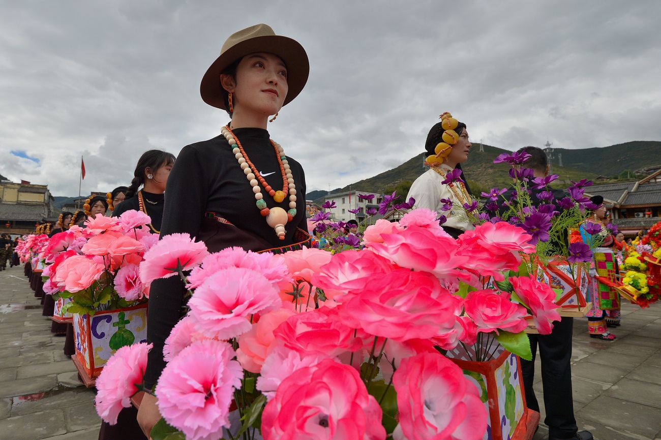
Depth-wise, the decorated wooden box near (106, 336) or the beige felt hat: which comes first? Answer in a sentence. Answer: Comparing the decorated wooden box near (106, 336) and the beige felt hat, the smaller distance from the camera belongs to the beige felt hat.
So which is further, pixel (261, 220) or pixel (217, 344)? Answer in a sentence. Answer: Of pixel (261, 220) and pixel (217, 344), the one sitting further away is pixel (261, 220).
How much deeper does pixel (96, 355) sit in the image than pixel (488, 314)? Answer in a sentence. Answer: The depth offset of pixel (96, 355) relative to pixel (488, 314) is 104 cm.
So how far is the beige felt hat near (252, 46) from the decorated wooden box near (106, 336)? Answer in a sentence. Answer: The straight-line distance between the beige felt hat near (252, 46) and the decorated wooden box near (106, 336) is 132 cm.
